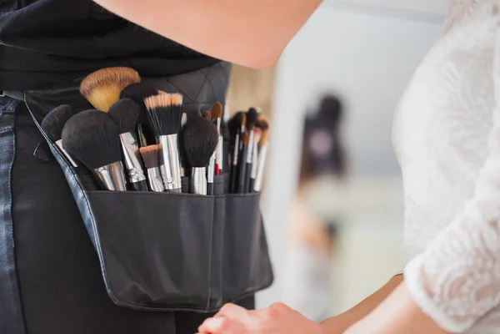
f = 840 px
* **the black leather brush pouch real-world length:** 34 cm
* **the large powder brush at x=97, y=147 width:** 5 cm
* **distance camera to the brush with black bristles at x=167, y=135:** 93 cm
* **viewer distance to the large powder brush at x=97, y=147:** 89 cm
